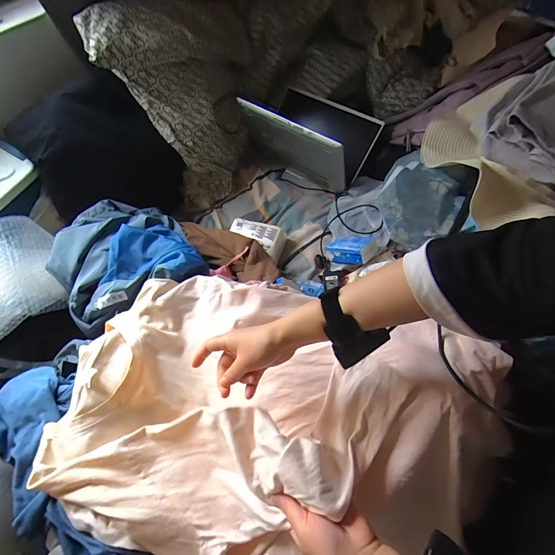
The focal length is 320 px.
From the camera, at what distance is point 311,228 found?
82.7cm

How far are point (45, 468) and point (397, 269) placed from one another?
1.611 ft

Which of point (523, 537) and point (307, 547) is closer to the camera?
point (307, 547)

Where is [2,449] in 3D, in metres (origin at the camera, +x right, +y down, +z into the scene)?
(-0.392, 0.245, 0.452)

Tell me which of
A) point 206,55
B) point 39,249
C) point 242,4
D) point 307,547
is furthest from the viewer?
point 242,4

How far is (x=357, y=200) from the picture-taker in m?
0.82

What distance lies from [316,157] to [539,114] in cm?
47.1

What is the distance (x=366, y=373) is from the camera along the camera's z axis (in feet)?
1.44

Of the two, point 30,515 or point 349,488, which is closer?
point 349,488

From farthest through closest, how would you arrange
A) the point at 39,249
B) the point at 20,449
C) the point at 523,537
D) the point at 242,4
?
the point at 242,4 → the point at 39,249 → the point at 20,449 → the point at 523,537

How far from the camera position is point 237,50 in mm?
815

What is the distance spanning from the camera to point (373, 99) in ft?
3.02

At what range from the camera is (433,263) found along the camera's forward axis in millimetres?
291

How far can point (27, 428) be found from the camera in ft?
1.49

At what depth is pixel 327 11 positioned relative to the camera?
2.677ft

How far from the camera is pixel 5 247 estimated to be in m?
0.61

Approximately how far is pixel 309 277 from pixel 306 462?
1.520ft

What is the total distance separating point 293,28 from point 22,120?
69.4 cm

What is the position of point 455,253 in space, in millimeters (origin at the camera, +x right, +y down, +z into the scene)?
(157, -21, 280)

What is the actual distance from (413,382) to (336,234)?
1.515 ft

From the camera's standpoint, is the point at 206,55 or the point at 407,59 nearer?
the point at 206,55

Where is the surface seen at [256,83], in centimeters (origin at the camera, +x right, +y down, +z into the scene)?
(-5.8, -53.6, 88.0)

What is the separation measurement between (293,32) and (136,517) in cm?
106.8
